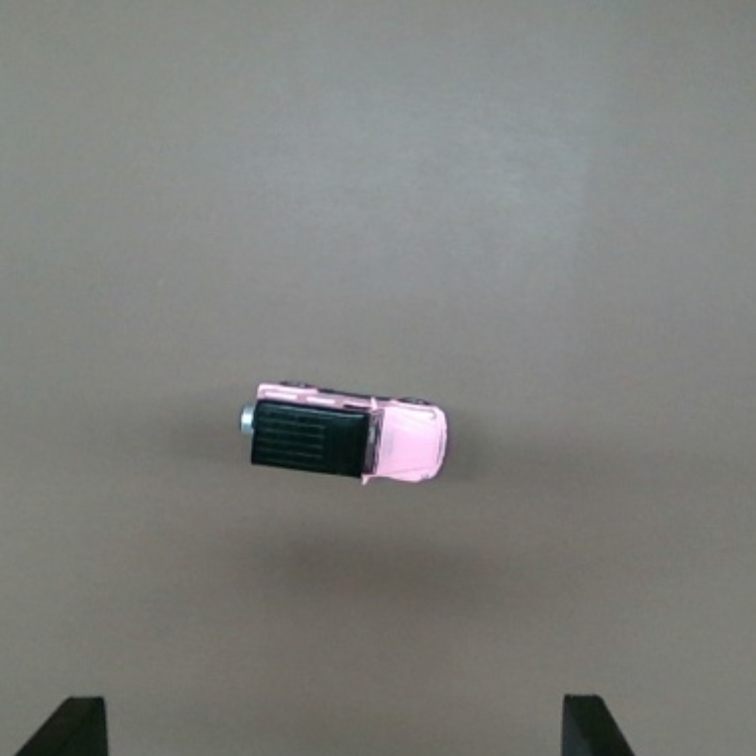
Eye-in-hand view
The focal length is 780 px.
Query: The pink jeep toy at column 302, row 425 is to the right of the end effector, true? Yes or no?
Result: no
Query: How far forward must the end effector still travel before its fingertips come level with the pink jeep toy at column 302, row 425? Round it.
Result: About 31 centimetres, forward only.
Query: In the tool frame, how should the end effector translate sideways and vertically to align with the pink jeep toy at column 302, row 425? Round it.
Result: Move the gripper 4 centimetres to the left and 3 centimetres up.
